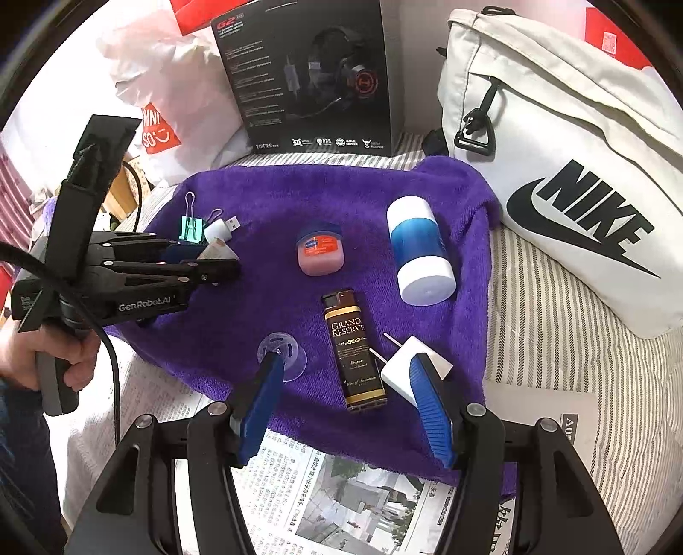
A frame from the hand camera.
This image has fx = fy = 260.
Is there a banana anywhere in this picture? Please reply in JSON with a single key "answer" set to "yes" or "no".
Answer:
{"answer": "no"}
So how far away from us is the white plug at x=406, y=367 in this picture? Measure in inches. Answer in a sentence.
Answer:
The white plug at x=406, y=367 has a depth from the camera of 5.0 inches.
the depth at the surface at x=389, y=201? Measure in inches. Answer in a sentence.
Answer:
The depth of the surface at x=389, y=201 is 8.6 inches.
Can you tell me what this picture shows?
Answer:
A gripper with blue finger pads is held over a purple cloth scattered with small items such as a lighter, a white plug and a small jar, while a hand holds another gripper at the left and a white Nike bag, a headset box and a plastic bag sit around the edges.
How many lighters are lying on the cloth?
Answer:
There is one lighter on the cloth.
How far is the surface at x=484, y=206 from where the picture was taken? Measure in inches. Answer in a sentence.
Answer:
The z-distance from the camera to the surface at x=484, y=206 is 6.7 inches.
